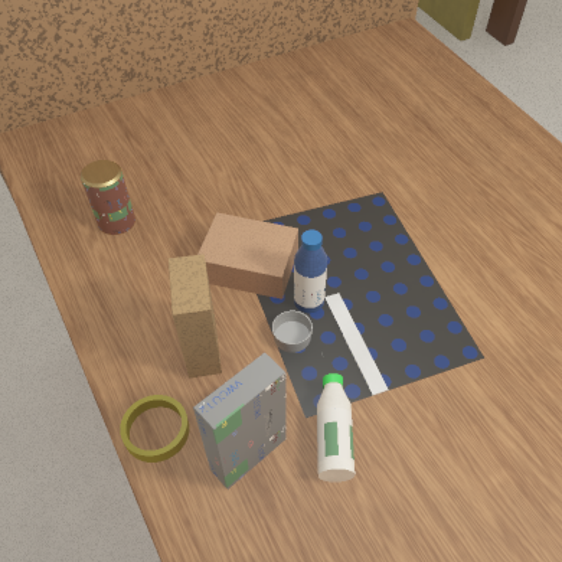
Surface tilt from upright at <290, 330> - 89 degrees
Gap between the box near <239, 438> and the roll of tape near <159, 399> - 0.05 m
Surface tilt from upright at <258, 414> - 0 degrees
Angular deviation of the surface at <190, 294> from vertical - 90 degrees
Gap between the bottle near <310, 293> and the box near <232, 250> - 0.02 m
